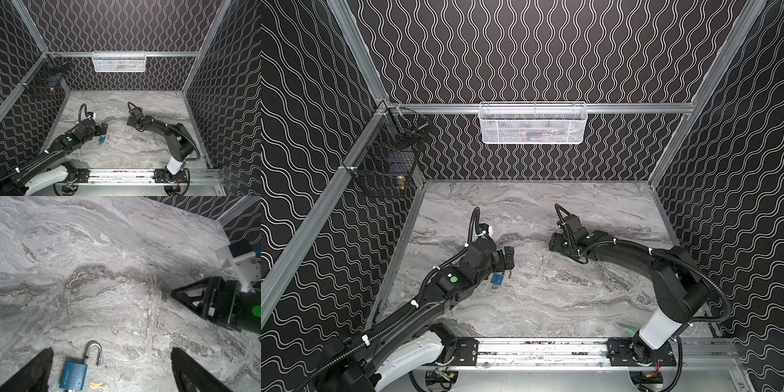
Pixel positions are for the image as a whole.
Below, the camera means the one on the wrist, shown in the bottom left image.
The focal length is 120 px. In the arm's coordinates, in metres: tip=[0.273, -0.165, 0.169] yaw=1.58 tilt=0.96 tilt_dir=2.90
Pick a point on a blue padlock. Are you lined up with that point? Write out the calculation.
Blue padlock: at (74, 374)
Where the gripper would land if it went straight down: (84, 354)
Offset right in the image: about -0.014 m
Offset up in the image: about -0.027 m
Image right, in the arm's axes = (cos(yaw), sin(yaw)) = (cos(1.58), sin(1.58)) = (-0.009, 1.000)
Image up, in the arm's axes = (-sin(yaw), cos(yaw)) = (-1.000, -0.009)
Move = offset right * image right + offset up * image up = -0.014 * (-0.009, 1.000) + (-0.027) * (-1.000, -0.009) = (0.027, -0.014) m
New position = tip + move = (0.273, -0.165) + (0.027, -0.014) = (0.300, -0.179) m
Length of the move = sqrt(0.027^2 + (-0.014)^2) = 0.030 m
Lined up (within 0.02 m)? 0.030 >= 0.02, so no
